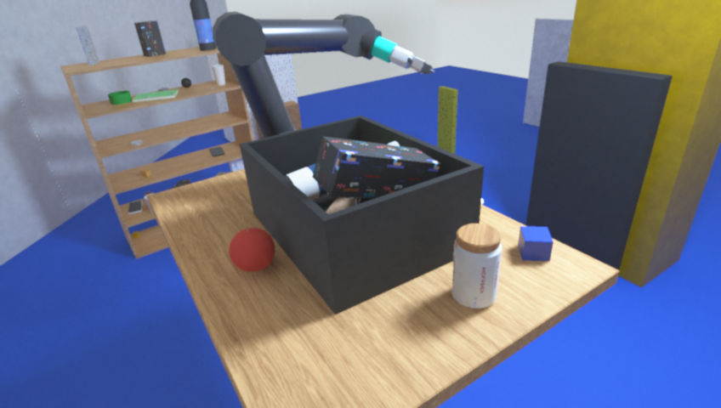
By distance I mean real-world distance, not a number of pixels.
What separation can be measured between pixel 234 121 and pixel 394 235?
6.870 feet

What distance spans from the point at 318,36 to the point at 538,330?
77.4cm

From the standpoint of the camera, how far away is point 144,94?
90.88 inches

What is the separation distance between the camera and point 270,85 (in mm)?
928

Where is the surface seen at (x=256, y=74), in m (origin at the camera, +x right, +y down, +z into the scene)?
(-0.221, -0.275, 0.900)

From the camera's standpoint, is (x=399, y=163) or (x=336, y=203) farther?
(x=336, y=203)

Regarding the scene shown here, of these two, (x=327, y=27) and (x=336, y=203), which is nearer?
(x=336, y=203)

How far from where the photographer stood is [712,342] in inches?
64.48

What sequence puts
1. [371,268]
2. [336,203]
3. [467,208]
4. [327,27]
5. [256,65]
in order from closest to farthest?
[371,268] → [467,208] → [336,203] → [256,65] → [327,27]

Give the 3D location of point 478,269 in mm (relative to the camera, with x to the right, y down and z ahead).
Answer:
(170, 94, 613)

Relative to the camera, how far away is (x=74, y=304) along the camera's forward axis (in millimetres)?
2085

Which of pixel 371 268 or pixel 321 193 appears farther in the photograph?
pixel 321 193

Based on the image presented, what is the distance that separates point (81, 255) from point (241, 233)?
7.373 feet

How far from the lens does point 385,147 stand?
73.7 cm

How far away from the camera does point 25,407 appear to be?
5.165 ft

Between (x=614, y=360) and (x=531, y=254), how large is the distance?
3.860 feet

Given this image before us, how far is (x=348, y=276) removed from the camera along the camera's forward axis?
25.43 inches

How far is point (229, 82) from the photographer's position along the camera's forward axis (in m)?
2.54

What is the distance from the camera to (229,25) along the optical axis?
0.83 m

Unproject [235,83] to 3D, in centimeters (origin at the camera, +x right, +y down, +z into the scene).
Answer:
(-73.3, -70.3, 248.3)

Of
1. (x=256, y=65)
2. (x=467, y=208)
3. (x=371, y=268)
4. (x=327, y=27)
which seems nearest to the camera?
(x=371, y=268)

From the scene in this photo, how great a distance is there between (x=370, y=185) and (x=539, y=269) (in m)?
0.33
